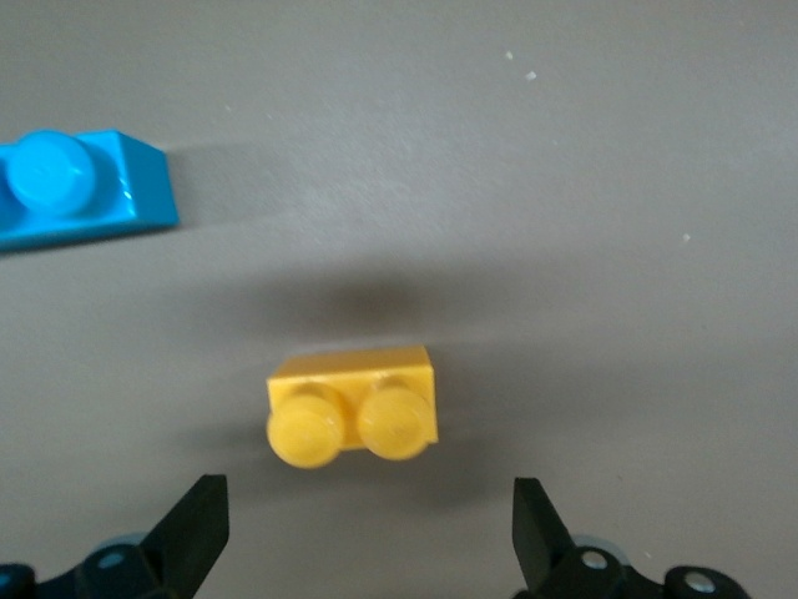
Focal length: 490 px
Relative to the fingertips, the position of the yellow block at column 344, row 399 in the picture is higher.
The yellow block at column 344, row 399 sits 3.4 centimeters from the gripper's fingertips.
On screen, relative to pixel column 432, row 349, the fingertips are lower.
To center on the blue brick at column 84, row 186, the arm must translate left.
